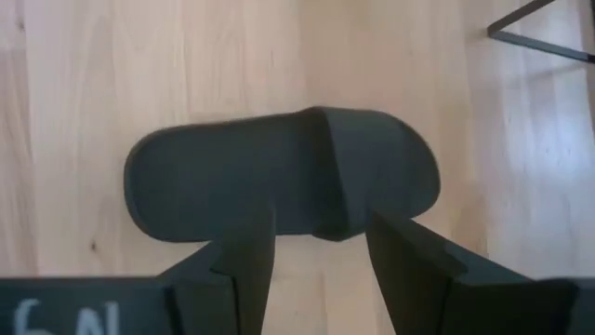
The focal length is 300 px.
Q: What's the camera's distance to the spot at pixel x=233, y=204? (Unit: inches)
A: In this image, the depth of the spot at pixel x=233, y=204 is roughly 7.6 inches.
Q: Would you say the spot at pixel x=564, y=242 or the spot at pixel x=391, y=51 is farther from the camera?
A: Between the spot at pixel x=564, y=242 and the spot at pixel x=391, y=51, the greater distance from the camera belongs to the spot at pixel x=564, y=242.
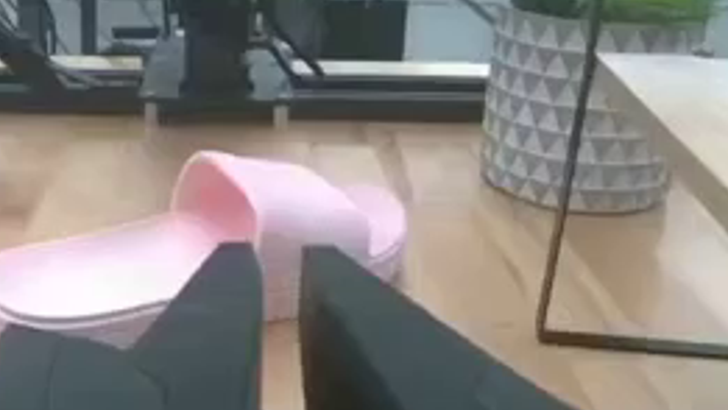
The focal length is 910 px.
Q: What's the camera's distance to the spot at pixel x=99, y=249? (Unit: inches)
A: In this image, the depth of the spot at pixel x=99, y=249 is roughly 17.9 inches.
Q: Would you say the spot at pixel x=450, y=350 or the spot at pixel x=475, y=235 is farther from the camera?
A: Between the spot at pixel x=450, y=350 and the spot at pixel x=475, y=235, the greater distance from the camera belongs to the spot at pixel x=475, y=235.
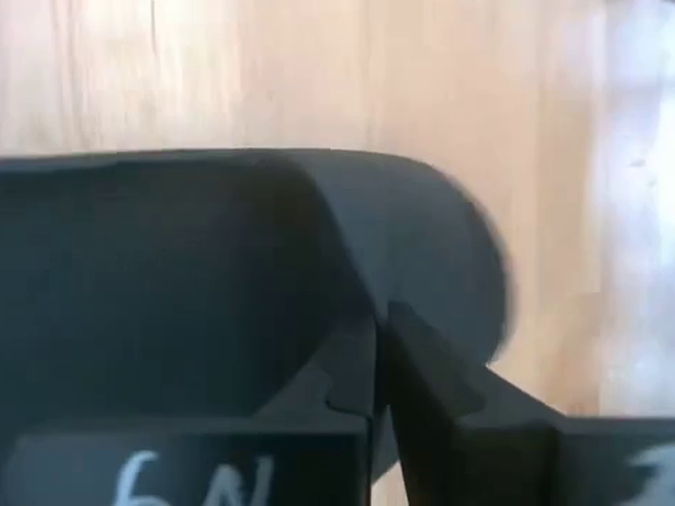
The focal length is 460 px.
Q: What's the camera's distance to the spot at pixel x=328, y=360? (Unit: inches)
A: In this image, the depth of the spot at pixel x=328, y=360 is roughly 2.8 inches.
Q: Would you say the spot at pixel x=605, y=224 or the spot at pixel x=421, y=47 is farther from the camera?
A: Between the spot at pixel x=605, y=224 and the spot at pixel x=421, y=47, the greater distance from the camera belongs to the spot at pixel x=605, y=224.
